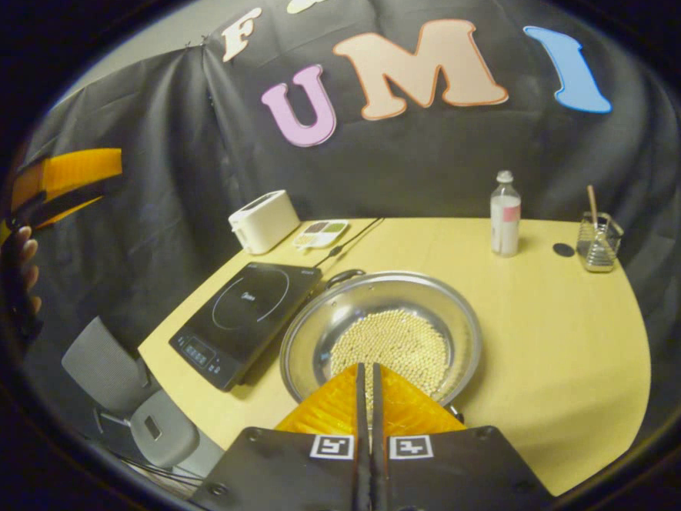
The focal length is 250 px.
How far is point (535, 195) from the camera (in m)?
0.525
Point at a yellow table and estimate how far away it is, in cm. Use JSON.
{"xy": [552, 344], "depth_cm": 28.2}
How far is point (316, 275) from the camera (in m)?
0.472
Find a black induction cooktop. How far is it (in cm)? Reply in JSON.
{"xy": [245, 309], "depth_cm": 42.1}
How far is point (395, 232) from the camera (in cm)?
66.2
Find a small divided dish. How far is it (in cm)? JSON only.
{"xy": [320, 230], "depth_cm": 71.5}
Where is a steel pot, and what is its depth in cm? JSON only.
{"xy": [337, 332], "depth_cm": 37.7}
